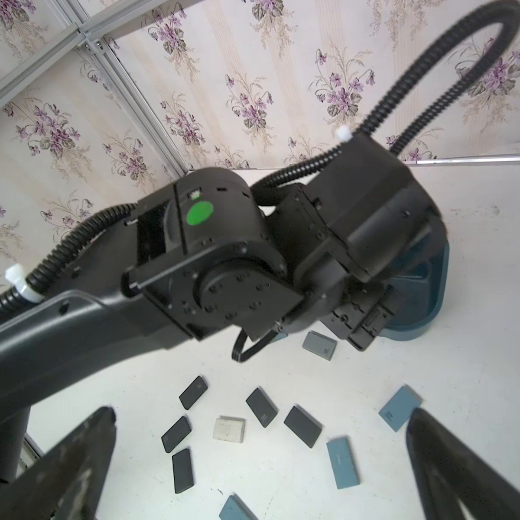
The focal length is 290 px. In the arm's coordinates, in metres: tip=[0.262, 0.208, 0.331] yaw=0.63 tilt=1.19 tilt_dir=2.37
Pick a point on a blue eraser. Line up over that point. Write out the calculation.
Blue eraser: at (404, 403)
Where the gripper would land: (371, 490)
Error right in the picture ≈ 0.057 m
Error up in the picture ≈ 0.078 m
Picture right, in the arm's axes = (cos(yaw), sin(yaw)) = (cos(0.63), sin(0.63)) = (0.808, 0.589)
Picture up, in the arm's axes = (-sin(yaw), cos(yaw)) = (-0.589, 0.808)
Move = error right × picture right + error up × picture up = 0.057 × (0.808, 0.589) + 0.078 × (-0.589, 0.808) = (0.000, 0.097) m
New position = tip + move = (0.262, 0.208) + (0.000, 0.097) = (0.262, 0.305) m
Length of the move = √(0.000² + 0.097²) = 0.097 m
Lined up already (within 0.02 m)? 0.097 ≥ 0.02, so no
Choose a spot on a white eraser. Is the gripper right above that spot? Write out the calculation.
White eraser: at (230, 427)
Where the gripper would land: (371, 490)
Error right in the picture ≈ -0.176 m
Error up in the picture ≈ 0.070 m
Picture right, in the arm's axes = (cos(yaw), sin(yaw)) = (cos(0.63), sin(0.63)) = (0.808, 0.589)
Picture up, in the arm's axes = (-sin(yaw), cos(yaw)) = (-0.589, 0.808)
Move = error right × picture right + error up × picture up = -0.176 × (0.808, 0.589) + 0.070 × (-0.589, 0.808) = (-0.183, -0.047) m
New position = tip + move = (0.262, 0.208) + (-0.183, -0.047) = (0.079, 0.161) m
Length of the move = √((-0.183)² + (-0.047)²) = 0.189 m
Lined up (within 0.02 m)? 0.189 ≥ 0.02, so no
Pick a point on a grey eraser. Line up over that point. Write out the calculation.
Grey eraser: at (320, 343)
Where the gripper would land: (371, 490)
Error right in the picture ≈ -0.033 m
Error up in the picture ≈ 0.163 m
Picture right, in the arm's axes = (cos(yaw), sin(yaw)) = (cos(0.63), sin(0.63)) = (0.808, 0.589)
Picture up, in the arm's axes = (-sin(yaw), cos(yaw)) = (-0.589, 0.808)
Move = error right × picture right + error up × picture up = -0.033 × (0.808, 0.589) + 0.163 × (-0.589, 0.808) = (-0.123, 0.112) m
New position = tip + move = (0.262, 0.208) + (-0.123, 0.112) = (0.139, 0.320) m
Length of the move = √((-0.123)² + 0.112²) = 0.166 m
Lined up already (within 0.02 m)? 0.166 ≥ 0.02, so no
